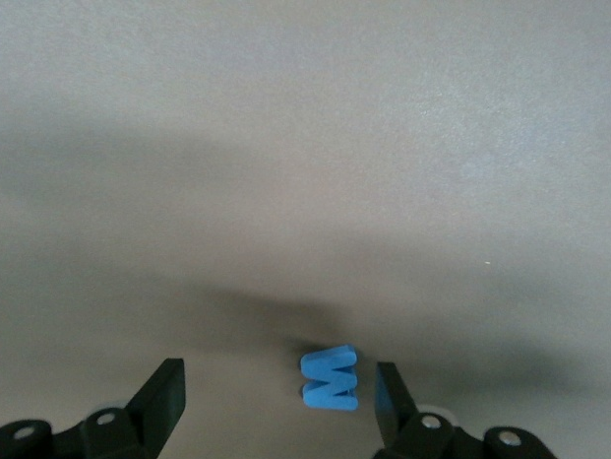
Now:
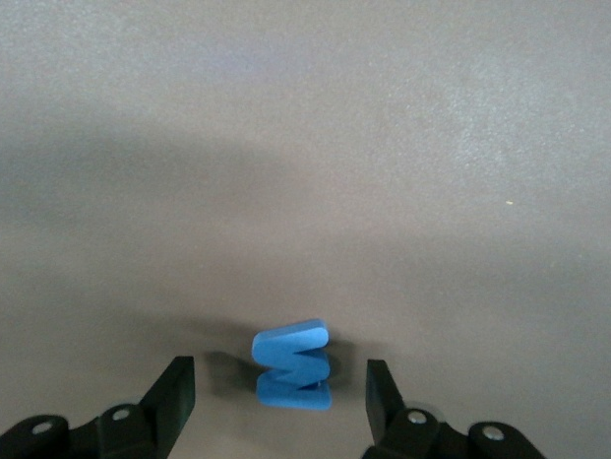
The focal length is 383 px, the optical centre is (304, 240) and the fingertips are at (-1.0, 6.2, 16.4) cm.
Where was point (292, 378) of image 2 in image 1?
[329, 388]
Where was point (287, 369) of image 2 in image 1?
[325, 381]
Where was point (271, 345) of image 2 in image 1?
[314, 364]
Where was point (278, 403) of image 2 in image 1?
[319, 405]
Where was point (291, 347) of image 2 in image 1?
[330, 365]
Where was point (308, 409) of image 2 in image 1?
[340, 410]
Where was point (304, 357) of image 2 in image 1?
[339, 372]
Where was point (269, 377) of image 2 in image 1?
[312, 387]
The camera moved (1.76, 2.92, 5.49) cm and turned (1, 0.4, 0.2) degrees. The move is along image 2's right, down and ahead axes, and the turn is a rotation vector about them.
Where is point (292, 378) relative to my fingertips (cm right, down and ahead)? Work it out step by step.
In image 1: (329, 388)
Lens distortion: small
With the camera's turn undone = (329, 388) rotated by (-1, -0.4, -0.2) degrees = (327, 396)
Disparity in x = 327 - 292 = 35 px
Pixels from centre = 327 - 304 = 23 px
Depth = (focal length * move right - pixels from centre * move ahead) / disparity = (383 * 1.76 - 23 * 5.49) / 35 = (674.08 - 126.27) / 35 = 547.81 / 35 = 15.7 cm
Right of the camera = (x - centre x) * depth / focal length = (292 - 304) * 15.7 / 383 = -0.5 cm
Down from the camera = (y - centre y) * depth / focal length = (378 - 240) * 15.7 / 383 = 5.7 cm
Offset = (right, down, depth) - fingertips = (-0.5, 5.7, 15.7) - (-1.0, 6.2, 16.4) = (0.5, -0.5, -0.7) cm
Would the fingertips close on that exact spot? yes
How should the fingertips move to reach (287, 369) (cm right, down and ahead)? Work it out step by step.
In image 1: (325, 381)
Lens distortion: small
With the camera's turn undone = (325, 381) rotated by (-1, -0.4, -0.2) degrees = (323, 389)
Disparity in x = 323 - 287 = 36 px
Pixels from centre = 323 - 304 = 19 px
Depth = (focal length * move right - pixels from centre * move ahead) / disparity = (383 * 1.76 - 19 * 5.49) / 36 = (674.08 - 104.31) / 36 = 569.77 / 36 = 15.8 cm
Right of the camera = (x - centre x) * depth / focal length = (287 - 304) * 15.8 / 383 = -0.7 cm
Down from the camera = (y - centre y) * depth / focal length = (369 - 240) * 15.8 / 383 = 5.3 cm
Offset = (right, down, depth) - fingertips = (-0.7, 5.3, 15.8) - (-1.0, 6.2, 16.4) = (0.3, -0.9, -0.6) cm
Would the fingertips close on that exact spot? yes
